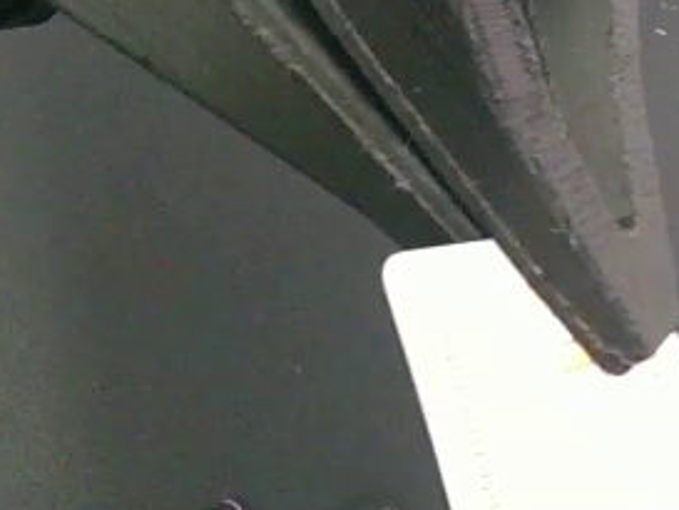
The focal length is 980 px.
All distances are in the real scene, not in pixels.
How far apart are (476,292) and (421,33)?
1.02 inches

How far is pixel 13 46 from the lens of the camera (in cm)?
26.9

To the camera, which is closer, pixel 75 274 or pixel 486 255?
pixel 486 255

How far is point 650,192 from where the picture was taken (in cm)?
12.0

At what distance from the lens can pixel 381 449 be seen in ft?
0.82

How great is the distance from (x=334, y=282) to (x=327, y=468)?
0.183ft

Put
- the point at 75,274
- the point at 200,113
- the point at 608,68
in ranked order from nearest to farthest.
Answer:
the point at 608,68 < the point at 75,274 < the point at 200,113

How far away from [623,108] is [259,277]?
0.15 metres

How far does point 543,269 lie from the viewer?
0.11 metres

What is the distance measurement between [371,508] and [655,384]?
0.430 ft

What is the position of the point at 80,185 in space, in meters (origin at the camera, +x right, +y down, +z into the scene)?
(-0.063, -0.016, 0.254)

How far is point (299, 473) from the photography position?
23.7cm

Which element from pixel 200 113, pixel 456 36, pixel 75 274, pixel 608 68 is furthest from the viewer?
pixel 200 113

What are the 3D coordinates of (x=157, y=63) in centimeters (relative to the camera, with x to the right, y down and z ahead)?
(-1.9, -2.0, 11.2)

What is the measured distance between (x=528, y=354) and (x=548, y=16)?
4.7 cm

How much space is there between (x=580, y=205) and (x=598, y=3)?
0.100 feet

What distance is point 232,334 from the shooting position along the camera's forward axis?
0.25 m

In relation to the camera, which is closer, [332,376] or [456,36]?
[456,36]

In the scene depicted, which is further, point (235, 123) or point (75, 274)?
point (75, 274)

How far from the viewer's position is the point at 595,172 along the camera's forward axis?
0.392 ft

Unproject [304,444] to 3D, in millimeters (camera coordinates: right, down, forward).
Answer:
(-9, 47, 241)

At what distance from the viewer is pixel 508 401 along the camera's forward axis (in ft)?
0.32

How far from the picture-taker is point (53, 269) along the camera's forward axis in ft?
0.78
